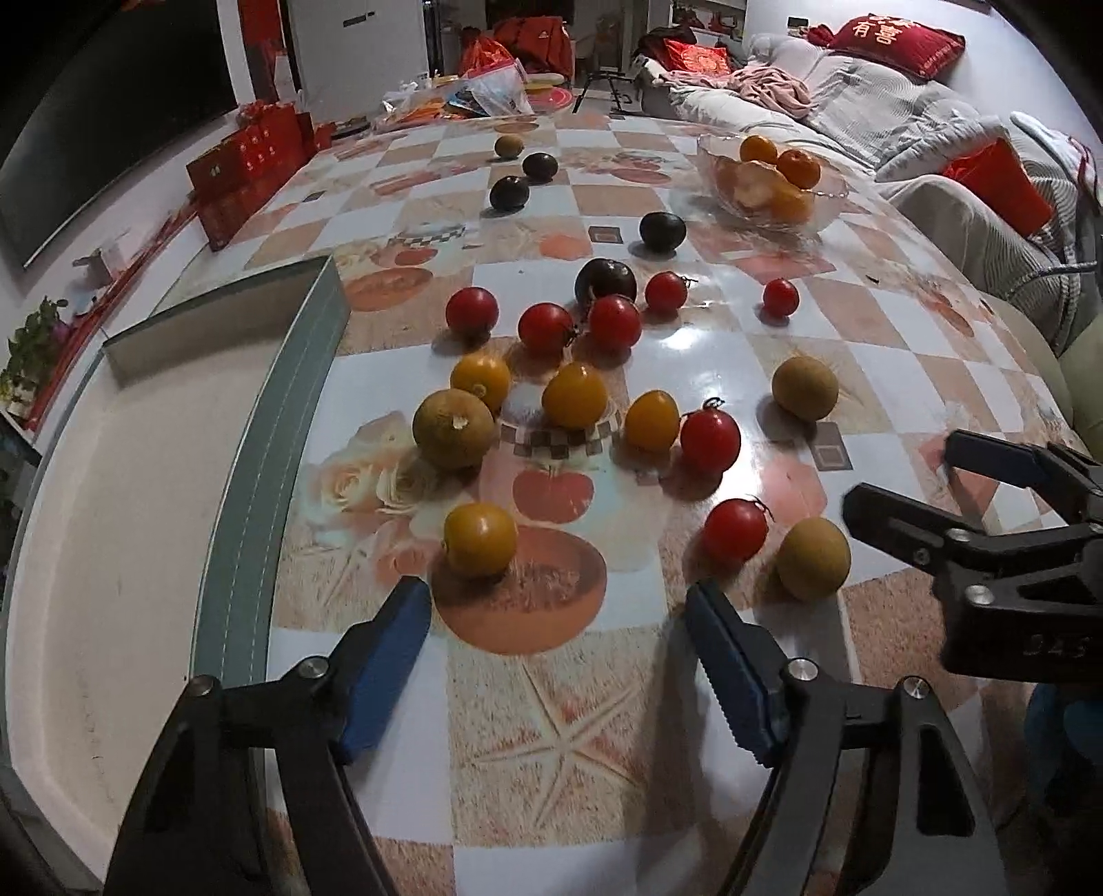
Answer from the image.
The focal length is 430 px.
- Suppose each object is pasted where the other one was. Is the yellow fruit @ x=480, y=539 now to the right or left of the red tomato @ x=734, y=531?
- Right
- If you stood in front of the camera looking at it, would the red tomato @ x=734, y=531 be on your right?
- No
